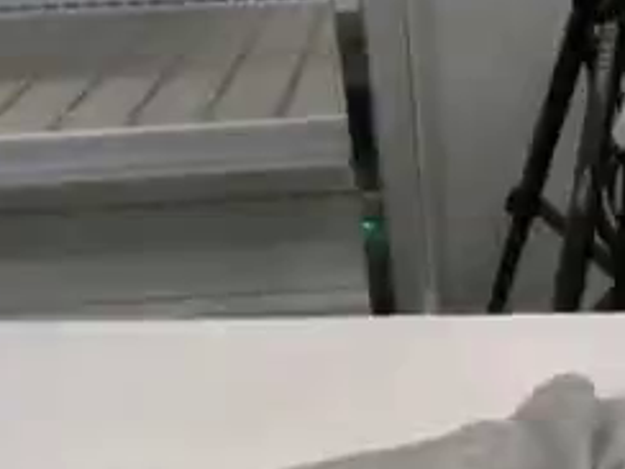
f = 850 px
* **point <477, 365> camera distance (centimeters):** 22.3
* **point <477, 365> to point <198, 401> dist (centimeters):** 7.3
* **point <124, 375> camera depth (centimeters):** 24.3
